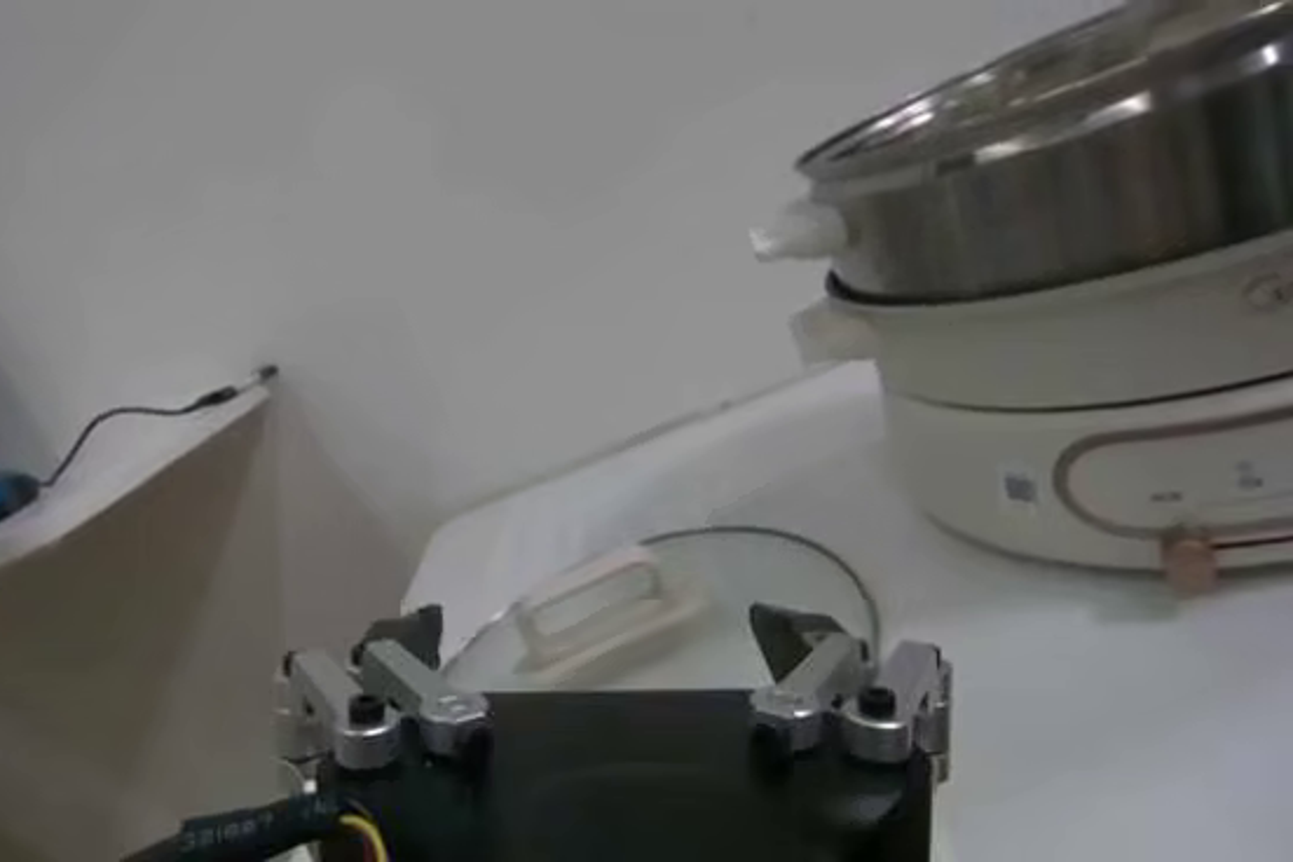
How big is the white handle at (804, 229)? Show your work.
Real span ≈ 5.0 cm
Endpoints: (750, 232), (846, 227)
Apparent span = √((846 - 750)² + (232 - 227)²) = 96 px
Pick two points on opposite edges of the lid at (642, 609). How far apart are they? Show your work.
Real span ≈ 20.0 cm
Endpoints: (505, 614), (870, 603)
Apparent span = √((870 - 505)² + (614 - 603)²) = 365 px
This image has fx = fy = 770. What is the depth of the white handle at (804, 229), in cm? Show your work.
Distance from the camera = focal length · real span / apparent span = 770 · 5.0 / 96 = 40.1 cm
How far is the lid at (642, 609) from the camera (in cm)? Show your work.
Distance from the camera = focal length · real span / apparent span = 770 · 20.0 / 365 = 42.2 cm
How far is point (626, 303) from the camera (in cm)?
74.1
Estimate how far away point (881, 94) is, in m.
0.67
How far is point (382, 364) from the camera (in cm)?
77.1
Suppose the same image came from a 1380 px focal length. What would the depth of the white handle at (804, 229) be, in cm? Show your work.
Distance from the camera = focal length · real span / apparent span = 1380 · 5.0 / 96 = 71.9 cm
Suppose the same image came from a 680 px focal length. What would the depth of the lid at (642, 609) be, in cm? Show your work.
Distance from the camera = focal length · real span / apparent span = 680 · 20.0 / 365 = 37.3 cm
